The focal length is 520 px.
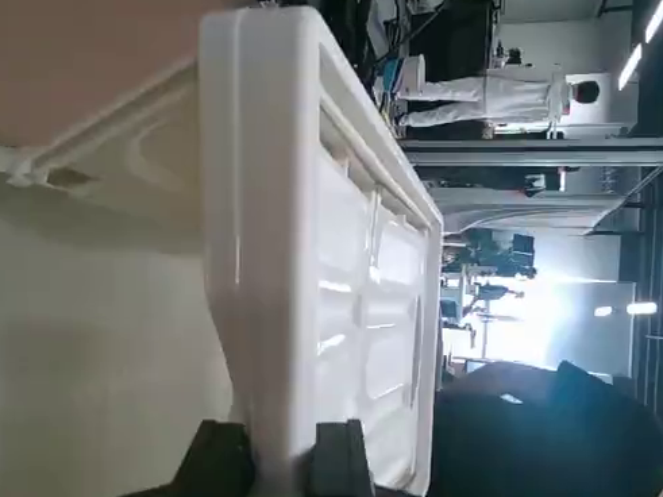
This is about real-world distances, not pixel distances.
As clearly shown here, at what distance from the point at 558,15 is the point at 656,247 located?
2783 millimetres

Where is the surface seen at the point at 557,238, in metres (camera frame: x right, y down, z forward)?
(2.637, -0.111, 6.209)

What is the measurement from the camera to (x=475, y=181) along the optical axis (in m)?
5.725

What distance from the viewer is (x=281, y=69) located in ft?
0.380

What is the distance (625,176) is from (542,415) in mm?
5439

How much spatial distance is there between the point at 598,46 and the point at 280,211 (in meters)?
6.719

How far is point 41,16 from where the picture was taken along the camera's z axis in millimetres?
330

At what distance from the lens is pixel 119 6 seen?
39.7cm

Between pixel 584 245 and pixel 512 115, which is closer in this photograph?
pixel 512 115

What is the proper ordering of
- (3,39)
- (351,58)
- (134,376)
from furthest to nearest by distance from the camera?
(351,58), (134,376), (3,39)

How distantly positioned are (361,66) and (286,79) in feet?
2.601

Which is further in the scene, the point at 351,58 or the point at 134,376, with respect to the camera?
the point at 351,58

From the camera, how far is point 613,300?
578.5 centimetres

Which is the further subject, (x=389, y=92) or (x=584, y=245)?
(x=584, y=245)

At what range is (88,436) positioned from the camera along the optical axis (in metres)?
0.348

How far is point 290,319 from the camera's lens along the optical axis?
11.8cm

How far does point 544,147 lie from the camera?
37.61 inches

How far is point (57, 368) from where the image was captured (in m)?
0.324

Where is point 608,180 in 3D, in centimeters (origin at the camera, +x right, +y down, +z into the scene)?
(302.3, -73.9, 583.7)

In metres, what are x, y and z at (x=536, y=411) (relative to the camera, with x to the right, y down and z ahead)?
(0.441, 0.351, 1.115)

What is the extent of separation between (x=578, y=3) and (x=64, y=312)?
678.5 cm

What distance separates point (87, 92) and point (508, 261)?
629.5 cm

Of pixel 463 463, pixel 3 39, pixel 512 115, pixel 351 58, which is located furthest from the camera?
pixel 512 115
